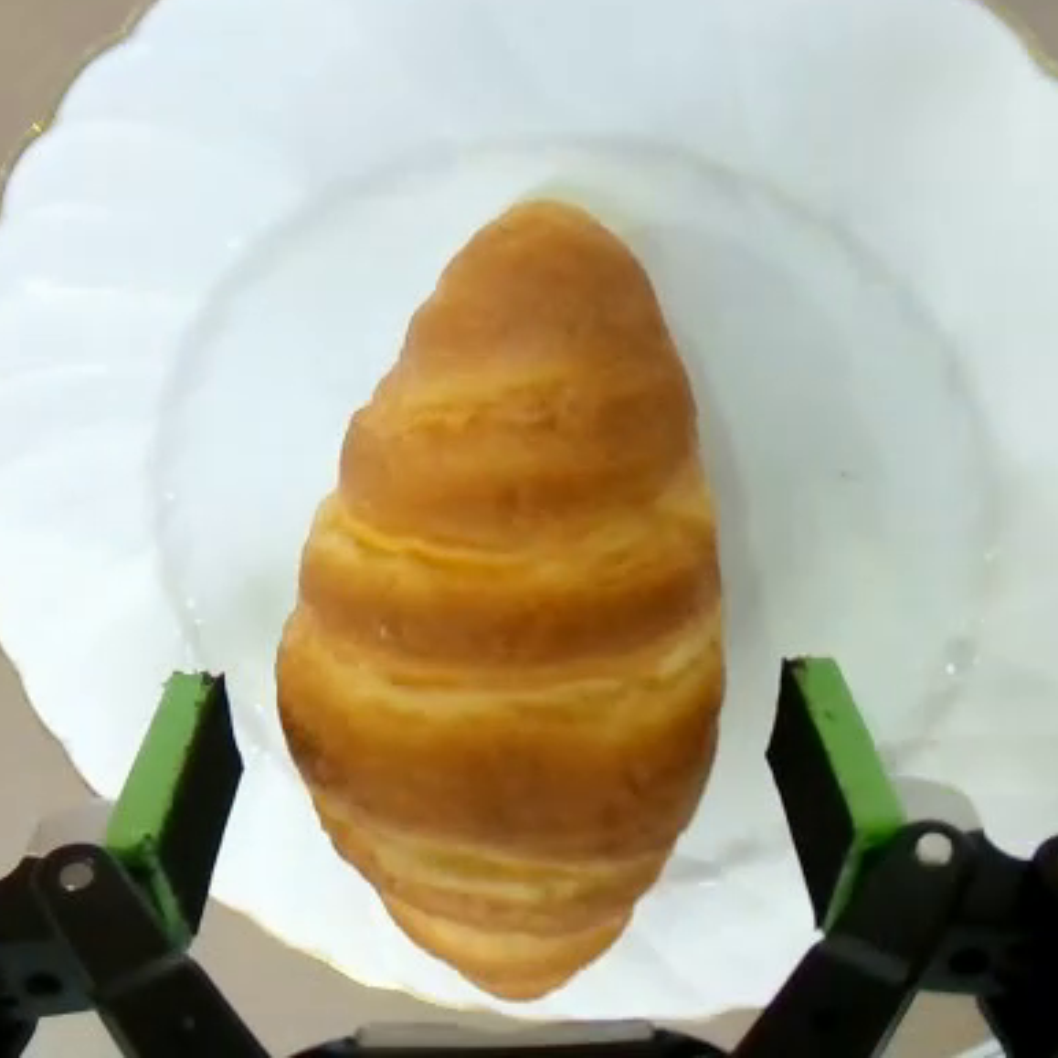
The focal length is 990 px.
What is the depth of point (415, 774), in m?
0.127
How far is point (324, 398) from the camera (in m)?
0.156
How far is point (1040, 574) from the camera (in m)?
0.138
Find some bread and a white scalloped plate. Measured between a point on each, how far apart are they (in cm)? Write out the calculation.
Bread: at (513, 566), depth: about 12.4 cm
White scalloped plate: at (952, 97), depth: about 11.4 cm
Difference across the image: about 8.4 cm
Depth difference = 12.4 - 11.4 = 1.0 cm
Total distance = sqrt(difference across the image^2 + depth difference^2) = sqrt(8.4^2 + 1.0^2) = 8.5 cm
